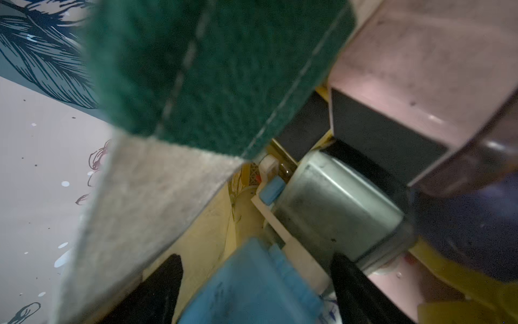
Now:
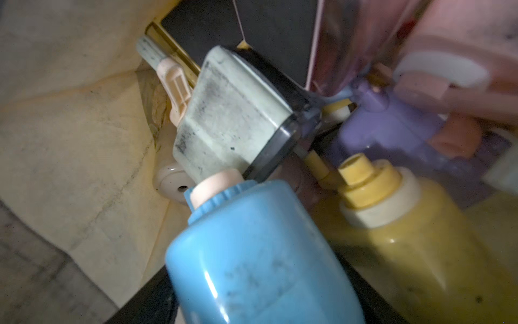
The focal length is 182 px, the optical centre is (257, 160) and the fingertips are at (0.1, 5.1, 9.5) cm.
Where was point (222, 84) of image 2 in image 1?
[324, 184]
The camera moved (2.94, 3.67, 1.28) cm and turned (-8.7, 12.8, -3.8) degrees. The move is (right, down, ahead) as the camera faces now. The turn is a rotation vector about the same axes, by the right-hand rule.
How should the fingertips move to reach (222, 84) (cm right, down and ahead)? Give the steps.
Match in image 1: (324, 184)
Lens distortion: small, but non-square pixels can throw off triangulation
Depth by eye ≈ 8.3 cm
Right of the camera ≈ -1.6 cm
Down from the camera ≈ -3.2 cm
Offset = (right, down, depth) - fingertips = (-1.6, -3.2, 8.3) - (0.1, 5.1, 9.5) = (-1.7, -8.3, -1.2) cm
Between the fingers? no
